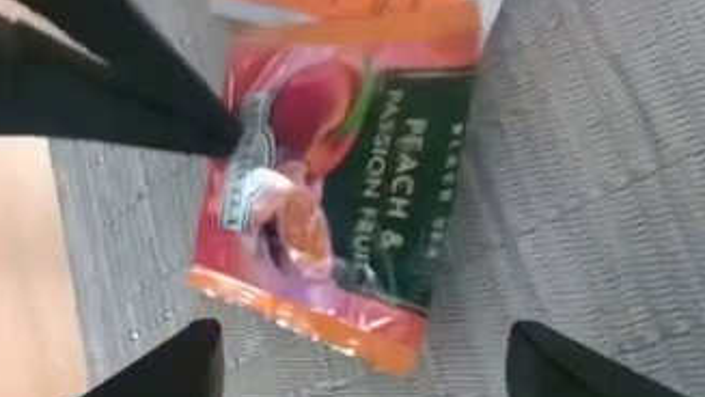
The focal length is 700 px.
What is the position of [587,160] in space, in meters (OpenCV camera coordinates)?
(0.039, -0.006, 0.117)

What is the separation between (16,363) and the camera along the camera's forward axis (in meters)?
0.23

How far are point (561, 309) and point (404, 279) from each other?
0.03 m

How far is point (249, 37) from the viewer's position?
0.17 meters

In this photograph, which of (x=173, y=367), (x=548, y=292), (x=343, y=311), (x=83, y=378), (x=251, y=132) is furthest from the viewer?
(x=83, y=378)

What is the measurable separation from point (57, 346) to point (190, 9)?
0.372 ft

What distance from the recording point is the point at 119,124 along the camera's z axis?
5.77 inches

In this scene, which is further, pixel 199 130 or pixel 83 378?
pixel 83 378

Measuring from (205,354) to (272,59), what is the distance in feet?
0.29

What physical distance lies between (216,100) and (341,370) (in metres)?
0.07

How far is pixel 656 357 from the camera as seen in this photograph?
10.7 cm

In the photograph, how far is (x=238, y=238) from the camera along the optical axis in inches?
6.25

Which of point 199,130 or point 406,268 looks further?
point 199,130

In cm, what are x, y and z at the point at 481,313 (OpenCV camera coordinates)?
(2.3, 2.1, 12.6)

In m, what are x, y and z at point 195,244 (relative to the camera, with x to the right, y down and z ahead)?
(-0.039, 0.012, 0.168)

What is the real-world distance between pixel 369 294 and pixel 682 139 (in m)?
0.06

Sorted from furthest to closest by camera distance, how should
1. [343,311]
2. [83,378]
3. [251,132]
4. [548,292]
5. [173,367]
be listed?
1. [83,378]
2. [251,132]
3. [343,311]
4. [548,292]
5. [173,367]

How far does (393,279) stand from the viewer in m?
0.13

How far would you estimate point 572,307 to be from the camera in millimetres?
116

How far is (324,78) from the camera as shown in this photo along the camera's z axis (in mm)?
149

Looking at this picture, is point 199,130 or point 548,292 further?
point 199,130

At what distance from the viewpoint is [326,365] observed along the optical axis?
0.15 metres

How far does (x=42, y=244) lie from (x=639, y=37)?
19.0cm
